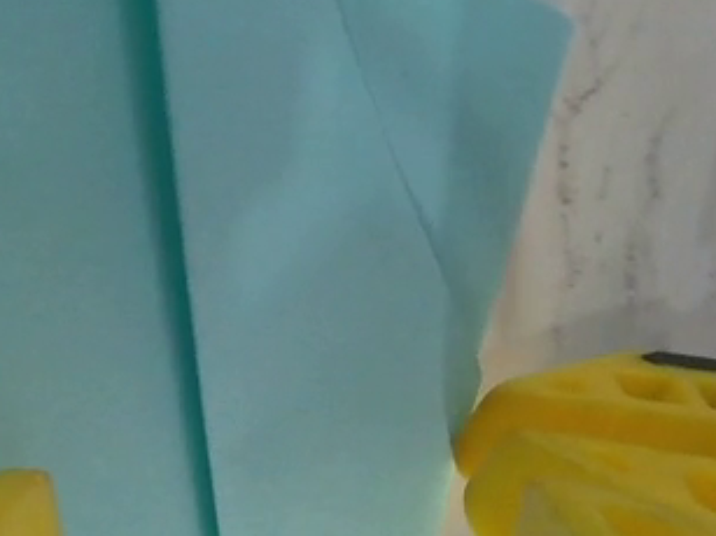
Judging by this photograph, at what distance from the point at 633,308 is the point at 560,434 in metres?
0.07

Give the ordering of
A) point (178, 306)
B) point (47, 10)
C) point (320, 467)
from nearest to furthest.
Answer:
point (47, 10)
point (178, 306)
point (320, 467)

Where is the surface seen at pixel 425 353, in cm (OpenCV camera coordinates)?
(1.0, 1.3, 14.1)

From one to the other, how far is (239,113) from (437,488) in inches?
3.17

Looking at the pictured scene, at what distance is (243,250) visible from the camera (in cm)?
10.7

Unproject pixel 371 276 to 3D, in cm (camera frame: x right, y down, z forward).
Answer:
(0.2, 0.1, 12.6)

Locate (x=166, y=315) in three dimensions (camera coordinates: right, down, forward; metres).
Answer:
(-0.022, 0.005, 0.102)

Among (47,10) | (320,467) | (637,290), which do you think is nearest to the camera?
(47,10)

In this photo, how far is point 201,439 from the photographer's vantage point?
113 mm

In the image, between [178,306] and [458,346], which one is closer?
[178,306]

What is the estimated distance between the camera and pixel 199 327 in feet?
0.35

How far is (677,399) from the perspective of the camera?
151 mm

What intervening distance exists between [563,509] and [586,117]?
9.3cm

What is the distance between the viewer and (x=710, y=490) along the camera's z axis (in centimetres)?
12.2

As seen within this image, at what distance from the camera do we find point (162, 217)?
0.320 feet

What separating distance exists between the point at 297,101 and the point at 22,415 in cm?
4.6

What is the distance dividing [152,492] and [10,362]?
0.095 ft

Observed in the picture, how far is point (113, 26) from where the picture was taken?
8.6 cm

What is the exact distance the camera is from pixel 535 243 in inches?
6.28

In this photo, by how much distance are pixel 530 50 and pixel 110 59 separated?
0.07 m

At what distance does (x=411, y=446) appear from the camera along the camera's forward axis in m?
0.14

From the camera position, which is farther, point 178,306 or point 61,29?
point 178,306

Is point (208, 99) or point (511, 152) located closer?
point (208, 99)
